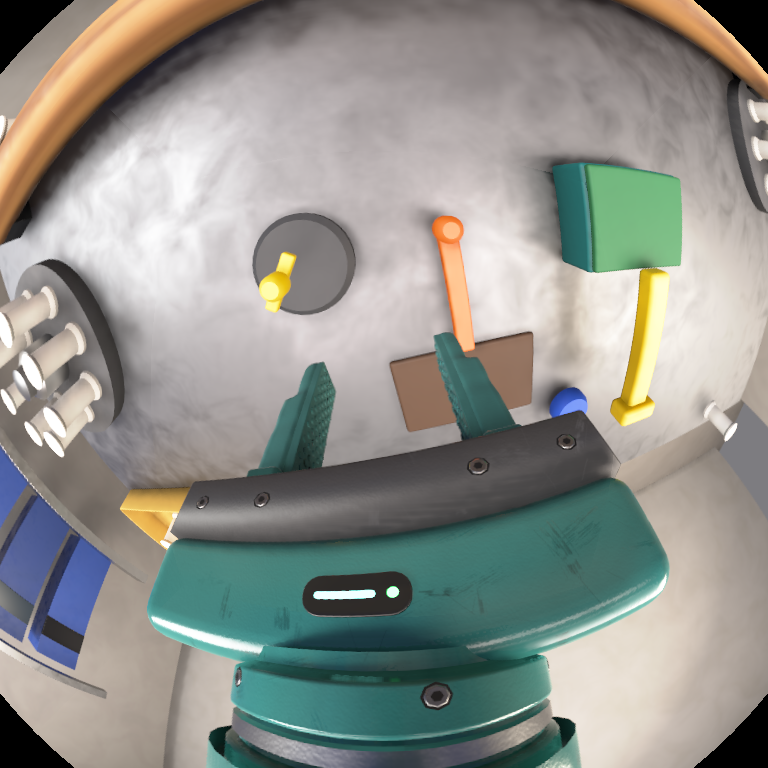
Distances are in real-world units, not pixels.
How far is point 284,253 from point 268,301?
1.34 inches

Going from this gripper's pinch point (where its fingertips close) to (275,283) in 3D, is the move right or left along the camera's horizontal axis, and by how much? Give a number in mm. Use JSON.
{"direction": "left", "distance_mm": 67}

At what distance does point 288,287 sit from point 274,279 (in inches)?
0.57

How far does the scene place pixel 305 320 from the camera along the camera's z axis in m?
0.283

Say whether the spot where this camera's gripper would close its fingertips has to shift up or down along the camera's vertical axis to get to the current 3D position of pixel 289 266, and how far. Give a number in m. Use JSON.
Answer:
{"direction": "up", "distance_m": 0.068}

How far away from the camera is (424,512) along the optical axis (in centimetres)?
5.2

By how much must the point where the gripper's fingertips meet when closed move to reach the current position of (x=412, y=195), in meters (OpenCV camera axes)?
(0.026, -0.153, 0.068)

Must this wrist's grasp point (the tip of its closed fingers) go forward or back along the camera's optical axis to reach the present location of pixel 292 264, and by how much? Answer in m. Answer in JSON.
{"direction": "forward", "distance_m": 0.029}

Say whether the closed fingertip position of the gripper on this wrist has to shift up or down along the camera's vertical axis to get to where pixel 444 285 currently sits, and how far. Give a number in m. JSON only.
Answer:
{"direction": "up", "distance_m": 0.083}

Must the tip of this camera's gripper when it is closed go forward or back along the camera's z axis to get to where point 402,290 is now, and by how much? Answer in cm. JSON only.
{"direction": "forward", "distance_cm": 11.7}

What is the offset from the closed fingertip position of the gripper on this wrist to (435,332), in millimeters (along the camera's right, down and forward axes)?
(53, -42, 141)

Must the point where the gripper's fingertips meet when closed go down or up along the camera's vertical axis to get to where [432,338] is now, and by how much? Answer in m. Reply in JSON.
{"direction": "up", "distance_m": 0.036}

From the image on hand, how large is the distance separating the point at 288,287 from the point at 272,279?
0.050 ft

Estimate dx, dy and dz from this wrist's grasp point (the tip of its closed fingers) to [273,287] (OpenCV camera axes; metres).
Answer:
(-0.068, -0.050, 0.018)

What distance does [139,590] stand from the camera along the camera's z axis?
135.7 cm

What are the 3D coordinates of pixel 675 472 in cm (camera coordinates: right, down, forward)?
(280.2, 85.1, 177.9)

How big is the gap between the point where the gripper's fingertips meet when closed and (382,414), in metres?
0.202

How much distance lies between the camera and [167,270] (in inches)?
9.53

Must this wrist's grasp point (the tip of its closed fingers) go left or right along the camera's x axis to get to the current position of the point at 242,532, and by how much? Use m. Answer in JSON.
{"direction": "left", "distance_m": 0.031}

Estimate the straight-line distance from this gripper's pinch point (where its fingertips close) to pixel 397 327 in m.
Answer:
0.146
